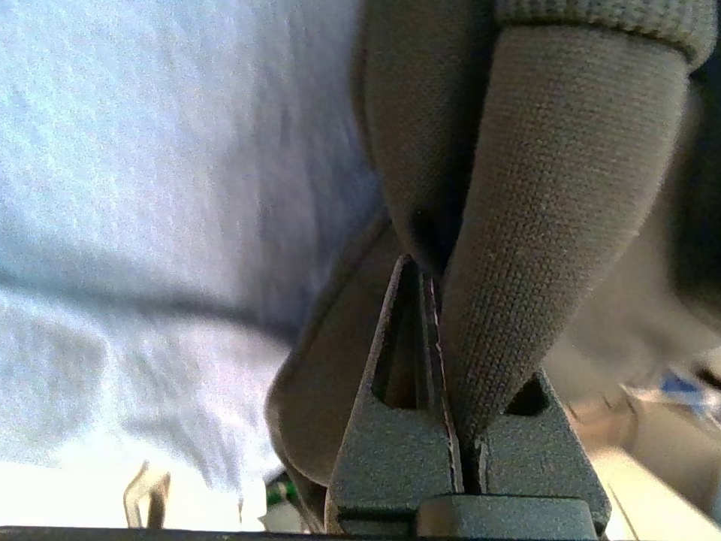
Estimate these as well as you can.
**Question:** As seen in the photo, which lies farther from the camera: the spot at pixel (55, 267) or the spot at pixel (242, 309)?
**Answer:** the spot at pixel (242, 309)

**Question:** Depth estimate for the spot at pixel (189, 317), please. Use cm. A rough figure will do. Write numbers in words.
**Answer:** twenty-two centimetres

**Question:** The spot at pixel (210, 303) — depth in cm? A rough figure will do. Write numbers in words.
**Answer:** twenty-two centimetres

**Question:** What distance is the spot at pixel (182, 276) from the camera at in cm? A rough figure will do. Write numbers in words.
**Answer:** twenty-one centimetres

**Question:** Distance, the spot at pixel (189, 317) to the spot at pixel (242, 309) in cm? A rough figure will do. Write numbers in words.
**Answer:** two centimetres

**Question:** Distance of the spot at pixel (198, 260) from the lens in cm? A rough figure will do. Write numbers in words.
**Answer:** twenty-one centimetres

